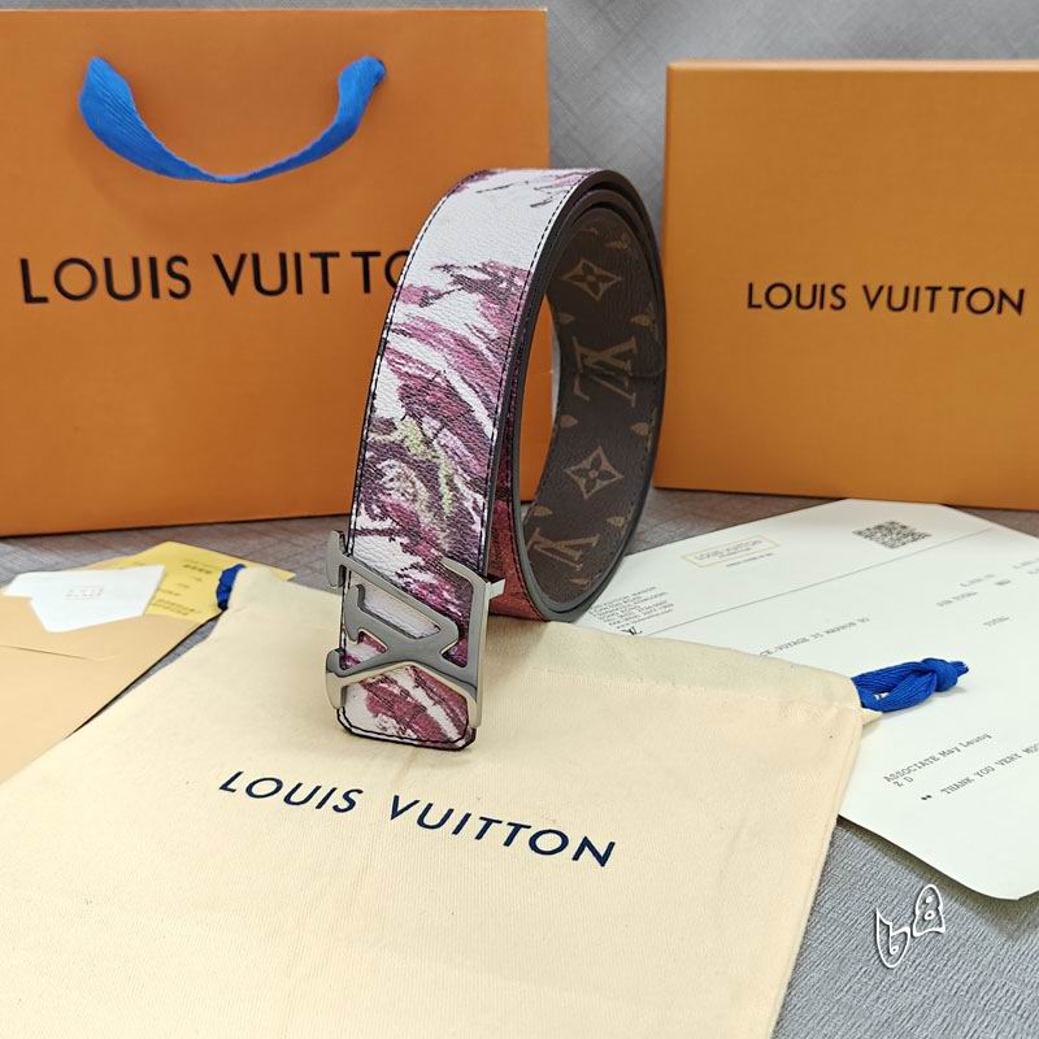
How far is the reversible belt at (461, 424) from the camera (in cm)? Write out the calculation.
Opposite edges: (566, 170), (443, 750)
Actual size ~ 18.4 cm
Size in the image = sqrt((566 - 443)**2 + (750 - 170)**2) = 593 px
Focal length ~ 1280 px
Distance = focal length * actual size / size in the image = 1280 * 18.4 / 593 = 39.7 cm
